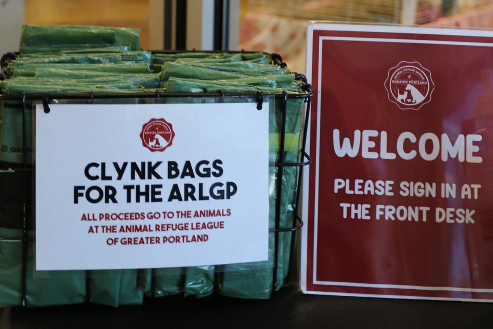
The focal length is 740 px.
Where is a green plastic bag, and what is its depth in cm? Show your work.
Position in the image: (75, 38)
Edges: (20, 39), (138, 37)
Size in the image = sqrt((138 - 20)**2 + (39 - 37)**2) = 118 px
Real size ~ 14.4 cm
Distance = focal length * real size / size in the image = 740 * 14.4 / 118 = 90.3 cm
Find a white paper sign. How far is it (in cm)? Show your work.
Position in the image: (151, 186)
Edges: (37, 191), (266, 179)
Size in the image = sqrt((266 - 37)**2 + (191 - 179)**2) = 229 px
Real size ~ 22.8 cm
Distance = focal length * real size / size in the image = 740 * 22.8 / 229 = 73.7 cm
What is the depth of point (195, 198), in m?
0.744
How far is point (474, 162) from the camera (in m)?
0.808
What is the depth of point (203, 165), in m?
0.743
